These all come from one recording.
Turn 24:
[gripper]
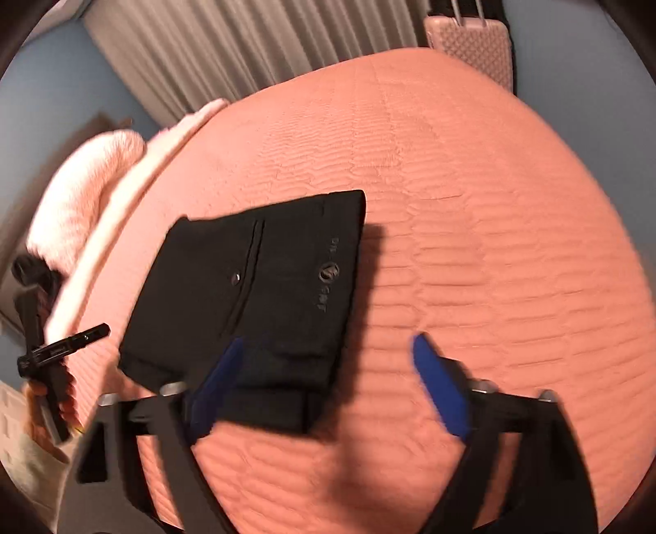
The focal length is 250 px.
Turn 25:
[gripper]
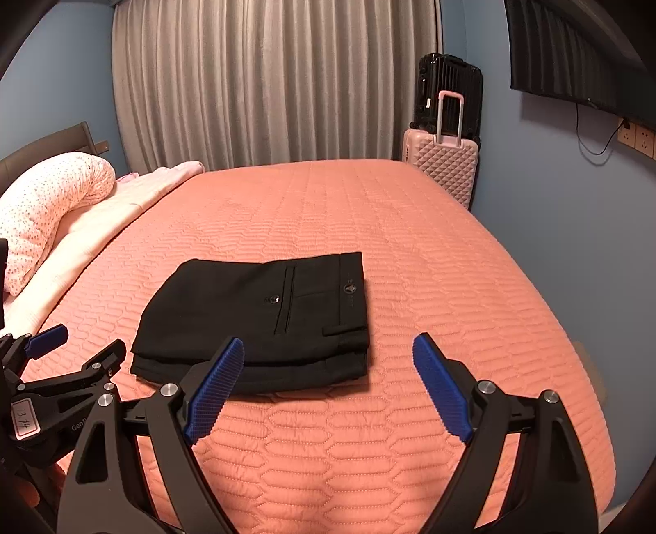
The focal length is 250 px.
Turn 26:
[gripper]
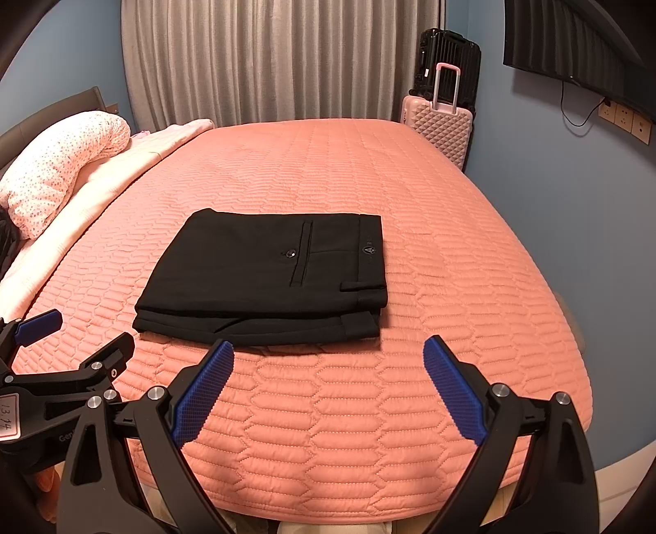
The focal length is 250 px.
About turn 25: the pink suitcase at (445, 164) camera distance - 118 centimetres
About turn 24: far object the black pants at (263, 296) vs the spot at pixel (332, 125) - the spot at pixel (332, 125)
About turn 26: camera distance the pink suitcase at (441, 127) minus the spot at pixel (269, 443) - 100 centimetres
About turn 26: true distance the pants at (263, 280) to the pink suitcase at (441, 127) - 141 centimetres
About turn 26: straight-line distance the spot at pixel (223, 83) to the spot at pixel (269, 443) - 192 centimetres
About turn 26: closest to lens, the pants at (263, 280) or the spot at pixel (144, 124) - the pants at (263, 280)
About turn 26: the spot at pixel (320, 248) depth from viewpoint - 34 centimetres
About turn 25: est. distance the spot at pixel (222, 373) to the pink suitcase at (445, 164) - 141 centimetres
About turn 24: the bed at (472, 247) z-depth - 20 centimetres
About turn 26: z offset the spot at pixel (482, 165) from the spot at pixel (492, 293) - 86 centimetres
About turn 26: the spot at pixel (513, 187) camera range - 93 centimetres
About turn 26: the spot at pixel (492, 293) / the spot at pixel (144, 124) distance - 243 centimetres
